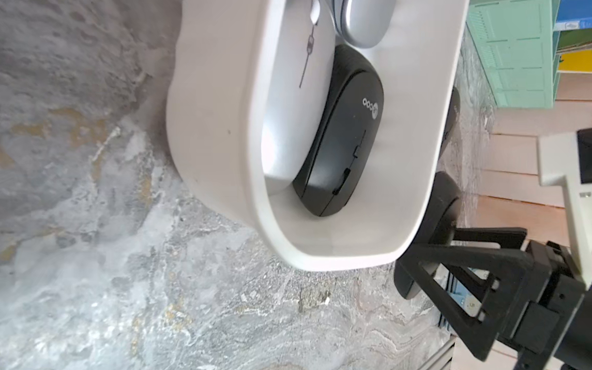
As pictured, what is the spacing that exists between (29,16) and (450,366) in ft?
2.57

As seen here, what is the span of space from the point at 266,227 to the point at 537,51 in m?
0.49

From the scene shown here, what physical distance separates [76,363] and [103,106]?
9.0cm

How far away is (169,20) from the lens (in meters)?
0.14

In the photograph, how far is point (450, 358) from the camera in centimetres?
65.8

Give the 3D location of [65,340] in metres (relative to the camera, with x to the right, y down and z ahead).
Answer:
(-0.083, 0.053, 0.130)

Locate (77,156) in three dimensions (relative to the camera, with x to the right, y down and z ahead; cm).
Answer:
(-7.4, -0.9, 12.6)

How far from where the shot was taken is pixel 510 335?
0.633 feet

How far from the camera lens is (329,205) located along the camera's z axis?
0.21 metres

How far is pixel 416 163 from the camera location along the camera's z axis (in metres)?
0.22

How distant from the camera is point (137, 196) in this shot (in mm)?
143

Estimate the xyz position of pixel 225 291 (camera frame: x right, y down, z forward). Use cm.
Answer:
(-3.7, 5.3, 18.4)

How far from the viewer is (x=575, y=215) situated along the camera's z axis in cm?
19.3

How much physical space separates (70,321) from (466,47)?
0.47 metres

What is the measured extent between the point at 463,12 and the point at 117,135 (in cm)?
19.9

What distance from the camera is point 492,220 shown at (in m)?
0.65

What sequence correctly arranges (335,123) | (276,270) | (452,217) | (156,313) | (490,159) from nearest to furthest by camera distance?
(156,313), (335,123), (276,270), (452,217), (490,159)

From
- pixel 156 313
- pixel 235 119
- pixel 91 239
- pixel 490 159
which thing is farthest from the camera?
pixel 490 159

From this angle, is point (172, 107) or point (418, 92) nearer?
point (172, 107)

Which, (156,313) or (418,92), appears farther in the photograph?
(418,92)

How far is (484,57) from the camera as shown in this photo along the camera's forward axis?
0.48 meters

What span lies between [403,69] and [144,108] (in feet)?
0.53

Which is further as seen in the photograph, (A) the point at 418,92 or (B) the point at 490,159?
(B) the point at 490,159
